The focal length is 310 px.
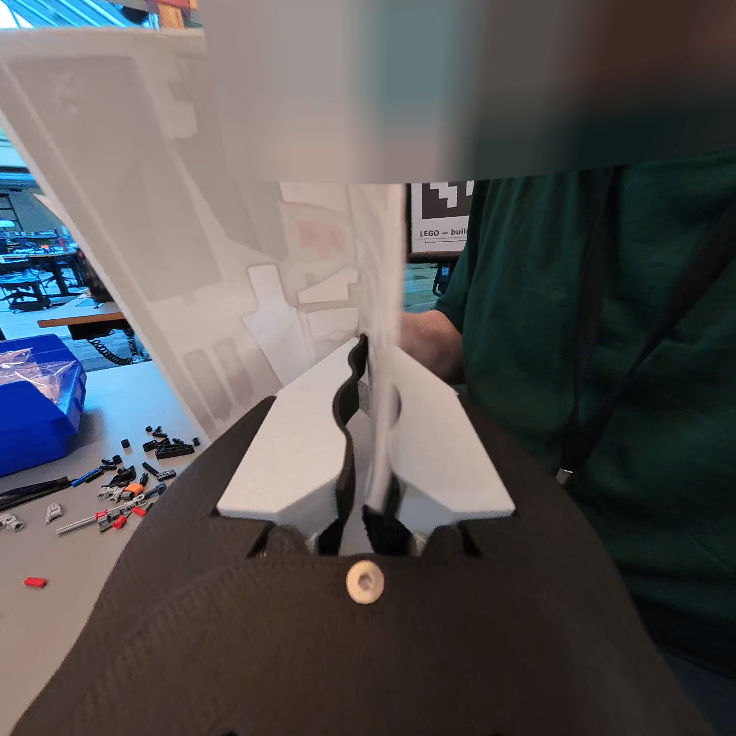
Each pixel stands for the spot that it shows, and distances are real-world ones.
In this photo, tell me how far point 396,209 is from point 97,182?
107mm

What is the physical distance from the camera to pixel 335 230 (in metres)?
0.151

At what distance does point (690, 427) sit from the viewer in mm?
181

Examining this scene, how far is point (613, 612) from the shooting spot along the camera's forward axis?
0.162ft

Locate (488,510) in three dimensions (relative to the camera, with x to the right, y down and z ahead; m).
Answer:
(0.025, 0.029, 0.064)

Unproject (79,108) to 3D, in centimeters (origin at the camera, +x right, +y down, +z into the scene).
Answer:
(-9.2, -8.3, 9.9)

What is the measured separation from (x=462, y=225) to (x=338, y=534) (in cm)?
64.3

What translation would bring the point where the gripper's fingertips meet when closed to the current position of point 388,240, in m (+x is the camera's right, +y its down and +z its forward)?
(0.006, -0.021, -0.064)

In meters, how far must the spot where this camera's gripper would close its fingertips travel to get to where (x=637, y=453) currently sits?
0.200

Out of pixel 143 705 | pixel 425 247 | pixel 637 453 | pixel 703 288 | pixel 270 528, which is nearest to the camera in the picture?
pixel 143 705

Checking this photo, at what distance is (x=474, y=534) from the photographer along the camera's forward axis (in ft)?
0.195

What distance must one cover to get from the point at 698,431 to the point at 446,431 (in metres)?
0.196

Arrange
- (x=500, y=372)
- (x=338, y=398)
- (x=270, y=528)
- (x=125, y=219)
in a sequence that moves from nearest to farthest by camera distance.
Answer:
(x=270, y=528) → (x=338, y=398) → (x=125, y=219) → (x=500, y=372)

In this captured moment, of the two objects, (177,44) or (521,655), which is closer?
(521,655)

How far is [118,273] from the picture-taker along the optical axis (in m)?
0.121

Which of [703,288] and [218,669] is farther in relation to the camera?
[703,288]

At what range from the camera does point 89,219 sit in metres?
0.110

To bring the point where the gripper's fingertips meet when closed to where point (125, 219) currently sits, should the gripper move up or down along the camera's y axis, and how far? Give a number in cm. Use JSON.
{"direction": "up", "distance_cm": 4.1}

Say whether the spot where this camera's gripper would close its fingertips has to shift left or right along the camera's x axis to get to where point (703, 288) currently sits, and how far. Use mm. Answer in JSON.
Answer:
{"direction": "right", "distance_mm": 184}

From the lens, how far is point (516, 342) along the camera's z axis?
0.275 m

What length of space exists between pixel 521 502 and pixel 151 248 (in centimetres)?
15.4

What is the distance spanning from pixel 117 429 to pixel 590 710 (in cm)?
51.6

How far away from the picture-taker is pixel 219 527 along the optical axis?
6.1 centimetres

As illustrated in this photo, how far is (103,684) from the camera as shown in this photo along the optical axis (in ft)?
0.130

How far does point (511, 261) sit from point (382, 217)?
22.1cm

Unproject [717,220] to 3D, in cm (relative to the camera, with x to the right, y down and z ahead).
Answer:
(18.7, -7.9, 16.5)
